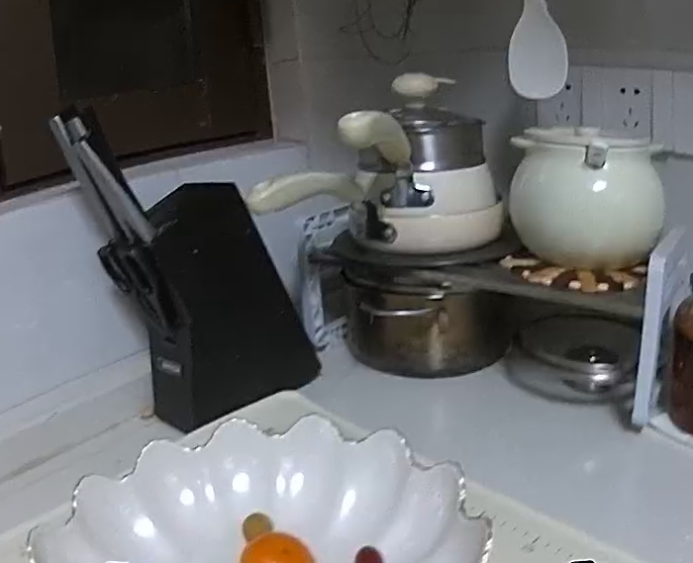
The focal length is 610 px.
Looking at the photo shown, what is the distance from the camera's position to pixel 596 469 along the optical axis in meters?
0.469

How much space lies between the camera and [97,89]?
2.051 ft

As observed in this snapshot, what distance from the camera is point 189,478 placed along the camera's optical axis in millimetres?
425

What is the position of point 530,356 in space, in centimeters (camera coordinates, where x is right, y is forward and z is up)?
(18.1, 58.2, -7.0)

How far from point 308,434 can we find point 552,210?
307 mm

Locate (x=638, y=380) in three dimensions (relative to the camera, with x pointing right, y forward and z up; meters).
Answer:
(0.255, 0.486, -0.078)

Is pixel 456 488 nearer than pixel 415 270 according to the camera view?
Yes

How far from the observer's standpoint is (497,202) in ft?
2.158

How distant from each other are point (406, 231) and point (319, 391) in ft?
0.639

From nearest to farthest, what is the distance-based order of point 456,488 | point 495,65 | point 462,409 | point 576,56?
point 456,488 < point 462,409 < point 576,56 < point 495,65

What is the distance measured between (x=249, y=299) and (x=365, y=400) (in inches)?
6.27

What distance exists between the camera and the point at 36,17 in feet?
1.817

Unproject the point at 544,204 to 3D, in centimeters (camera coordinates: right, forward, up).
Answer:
(18.6, 55.6, 7.8)

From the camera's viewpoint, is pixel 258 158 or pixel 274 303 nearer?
pixel 274 303

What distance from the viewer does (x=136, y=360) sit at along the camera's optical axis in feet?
2.070

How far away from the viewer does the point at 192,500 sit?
41.8 centimetres

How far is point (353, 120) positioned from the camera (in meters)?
0.480

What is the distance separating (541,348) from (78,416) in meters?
0.475

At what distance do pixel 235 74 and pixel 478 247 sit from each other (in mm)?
379

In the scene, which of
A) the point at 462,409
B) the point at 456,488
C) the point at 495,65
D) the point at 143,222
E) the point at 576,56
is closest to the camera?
the point at 456,488

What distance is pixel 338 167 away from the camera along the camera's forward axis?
30.65 inches

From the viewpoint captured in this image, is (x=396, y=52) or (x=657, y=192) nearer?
(x=657, y=192)

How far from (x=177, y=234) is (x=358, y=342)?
261 millimetres
